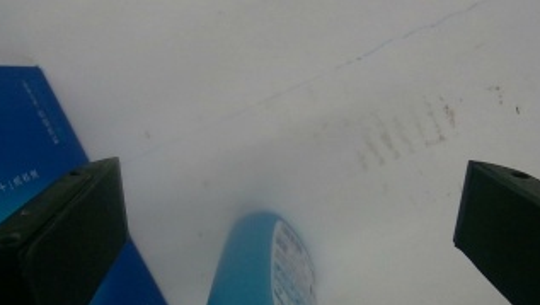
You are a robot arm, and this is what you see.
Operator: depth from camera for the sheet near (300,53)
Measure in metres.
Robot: 0.253 m
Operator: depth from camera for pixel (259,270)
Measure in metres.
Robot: 0.199 m
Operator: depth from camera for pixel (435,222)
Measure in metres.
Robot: 0.274 m
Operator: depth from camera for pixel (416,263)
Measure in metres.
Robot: 0.282 m
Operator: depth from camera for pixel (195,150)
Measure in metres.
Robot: 0.272 m
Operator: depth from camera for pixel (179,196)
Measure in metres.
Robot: 0.281 m
